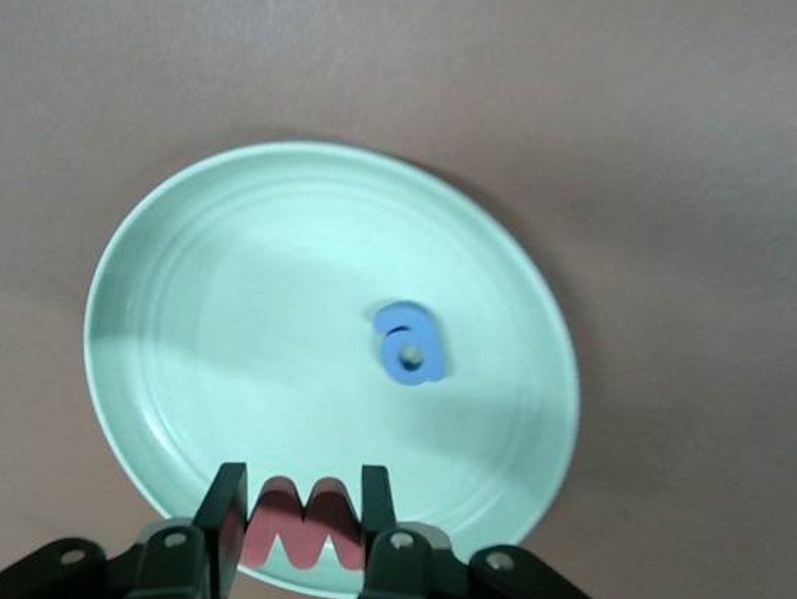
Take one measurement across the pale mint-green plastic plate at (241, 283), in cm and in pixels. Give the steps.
True size ≈ 19.2 cm
Opposite edges: (87, 306), (576, 376)
Apparent size = √((576 − 87)² + (376 − 306)²) = 494 px
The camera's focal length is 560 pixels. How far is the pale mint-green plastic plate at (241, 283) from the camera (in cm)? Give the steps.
Distance = focal length × true size / apparent size = 560 × 19.2 / 494 = 21.8 cm
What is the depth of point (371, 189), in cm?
20.6
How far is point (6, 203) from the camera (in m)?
0.258
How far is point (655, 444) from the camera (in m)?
0.224
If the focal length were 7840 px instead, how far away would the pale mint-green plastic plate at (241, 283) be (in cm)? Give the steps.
Distance = focal length × true size / apparent size = 7840 × 19.2 / 494 = 304.7 cm
